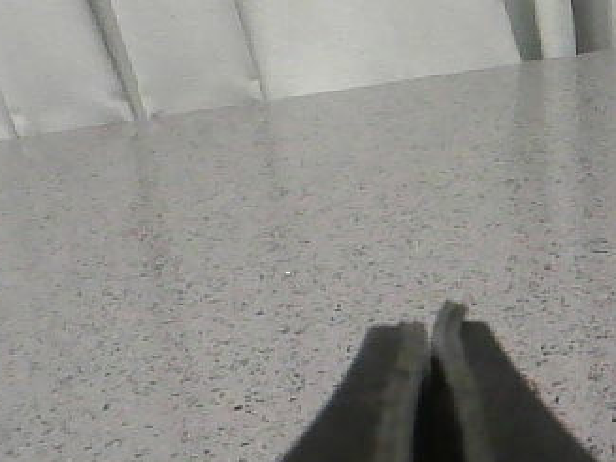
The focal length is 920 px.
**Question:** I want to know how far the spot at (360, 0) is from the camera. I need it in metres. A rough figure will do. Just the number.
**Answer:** 0.67

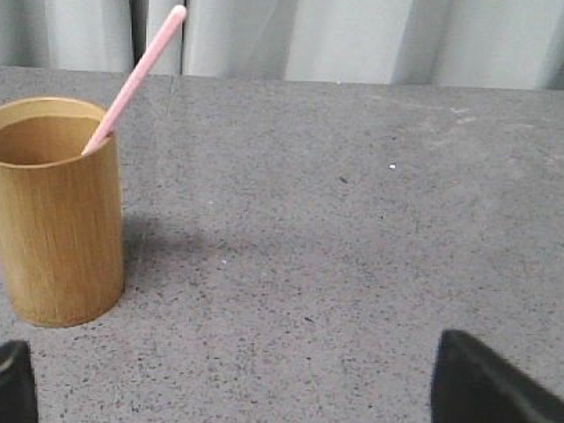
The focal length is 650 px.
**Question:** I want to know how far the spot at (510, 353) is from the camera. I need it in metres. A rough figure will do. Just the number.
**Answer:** 0.44

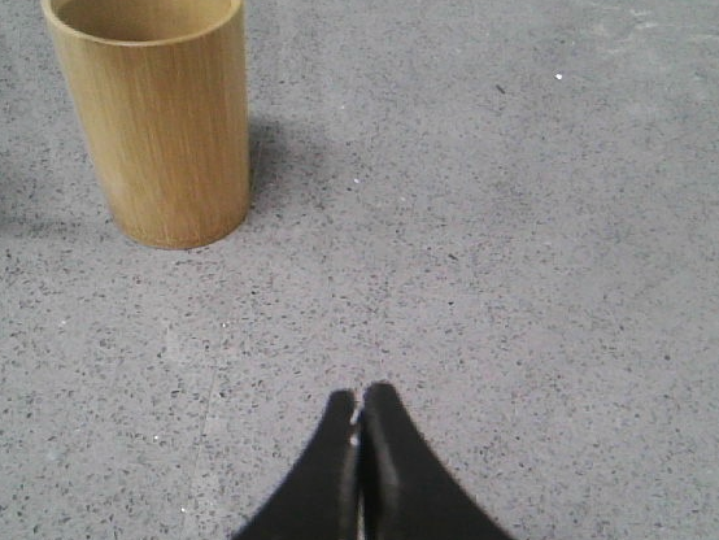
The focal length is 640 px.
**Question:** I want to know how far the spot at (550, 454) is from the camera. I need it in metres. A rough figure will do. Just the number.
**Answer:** 0.30

